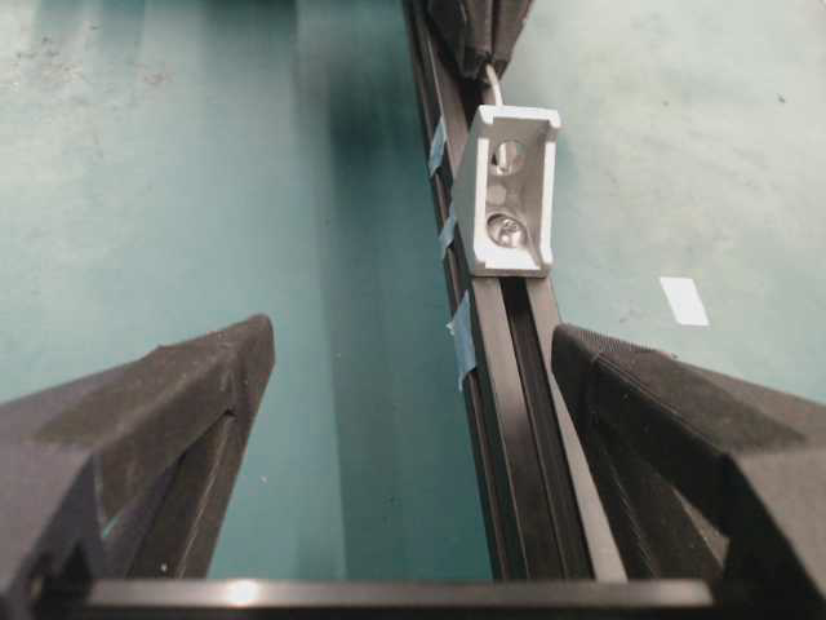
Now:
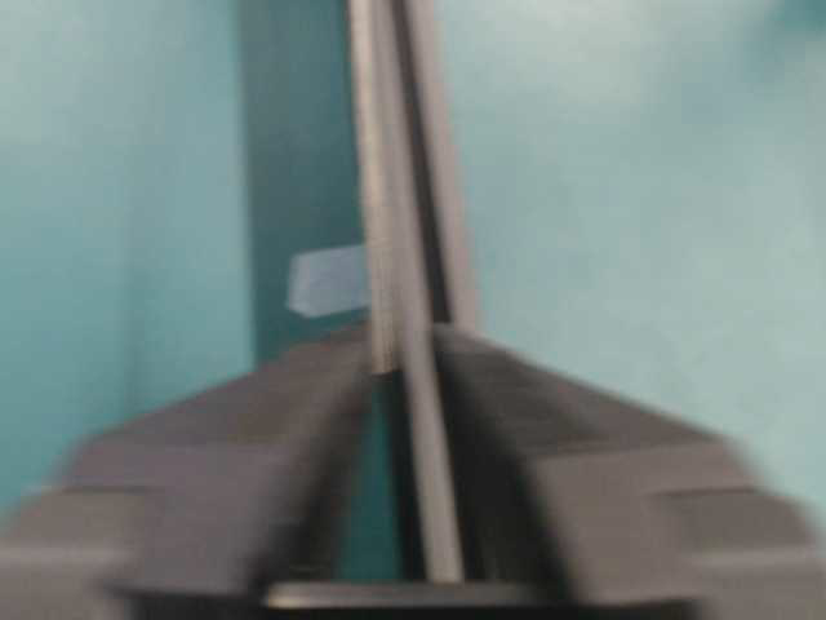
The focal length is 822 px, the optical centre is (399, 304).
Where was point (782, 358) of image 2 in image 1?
out of view
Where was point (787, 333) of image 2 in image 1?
out of view
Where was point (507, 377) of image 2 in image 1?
on the gripper
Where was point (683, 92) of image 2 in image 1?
out of view
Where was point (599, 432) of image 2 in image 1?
on the gripper
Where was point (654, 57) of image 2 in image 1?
out of view
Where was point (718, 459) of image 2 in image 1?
on the gripper
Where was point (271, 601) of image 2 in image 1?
on the gripper
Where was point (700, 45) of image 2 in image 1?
out of view
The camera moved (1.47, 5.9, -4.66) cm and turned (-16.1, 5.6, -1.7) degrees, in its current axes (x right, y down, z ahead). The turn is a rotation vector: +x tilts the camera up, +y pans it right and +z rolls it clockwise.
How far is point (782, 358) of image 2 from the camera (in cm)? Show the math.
Same point in image 1: out of view, so can't triangulate
Depth by eye ≈ 25.0 cm
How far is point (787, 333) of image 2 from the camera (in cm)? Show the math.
Same point in image 1: out of view, so can't triangulate
Depth by eye ≈ 25.4 cm
